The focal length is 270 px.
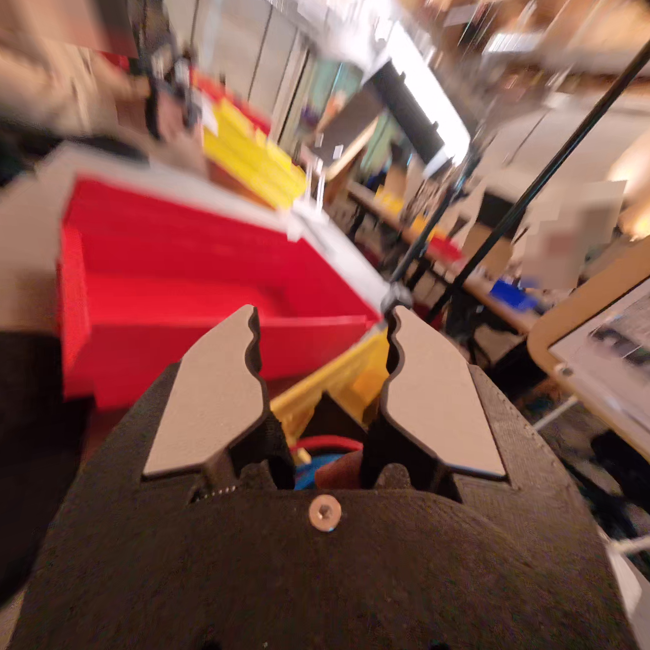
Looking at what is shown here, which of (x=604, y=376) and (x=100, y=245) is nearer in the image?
(x=100, y=245)

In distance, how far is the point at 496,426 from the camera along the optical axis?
0.232ft

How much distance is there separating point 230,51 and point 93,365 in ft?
21.156

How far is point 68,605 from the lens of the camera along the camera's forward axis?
42 mm

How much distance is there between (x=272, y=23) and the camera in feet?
15.236

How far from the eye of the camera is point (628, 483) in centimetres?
112.5

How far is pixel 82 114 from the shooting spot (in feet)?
1.797

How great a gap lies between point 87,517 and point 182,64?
0.829m

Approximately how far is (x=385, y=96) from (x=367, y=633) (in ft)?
2.581

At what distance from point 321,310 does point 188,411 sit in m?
0.344

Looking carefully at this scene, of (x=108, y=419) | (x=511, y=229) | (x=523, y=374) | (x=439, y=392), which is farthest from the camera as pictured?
(x=523, y=374)

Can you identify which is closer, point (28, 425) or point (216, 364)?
point (216, 364)

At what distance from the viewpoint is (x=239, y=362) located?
9.0 centimetres

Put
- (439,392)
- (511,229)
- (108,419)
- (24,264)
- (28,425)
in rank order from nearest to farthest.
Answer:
(439,392)
(28,425)
(108,419)
(24,264)
(511,229)

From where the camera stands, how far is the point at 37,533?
0.143m

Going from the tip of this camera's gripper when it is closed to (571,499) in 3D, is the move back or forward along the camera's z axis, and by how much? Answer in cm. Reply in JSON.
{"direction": "back", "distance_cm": 8.9}

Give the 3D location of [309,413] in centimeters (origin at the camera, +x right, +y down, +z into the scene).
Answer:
(-1.4, 7.9, 24.1)

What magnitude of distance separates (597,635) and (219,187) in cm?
92.6

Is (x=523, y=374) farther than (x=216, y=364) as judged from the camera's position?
Yes

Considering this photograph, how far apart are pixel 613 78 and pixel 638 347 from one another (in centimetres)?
523.7

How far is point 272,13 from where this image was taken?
4479 millimetres

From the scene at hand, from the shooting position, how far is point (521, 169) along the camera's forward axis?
432.0cm

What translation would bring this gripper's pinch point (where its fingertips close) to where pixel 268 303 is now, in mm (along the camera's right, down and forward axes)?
(-89, -26, 291)

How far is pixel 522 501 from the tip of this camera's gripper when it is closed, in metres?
0.107

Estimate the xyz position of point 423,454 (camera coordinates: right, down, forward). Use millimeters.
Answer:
(23, 30, 64)

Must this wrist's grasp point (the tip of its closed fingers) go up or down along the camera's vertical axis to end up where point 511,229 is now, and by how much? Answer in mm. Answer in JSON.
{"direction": "up", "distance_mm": 546}

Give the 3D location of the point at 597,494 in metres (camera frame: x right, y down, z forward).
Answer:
(1.478, 0.921, 1.482)
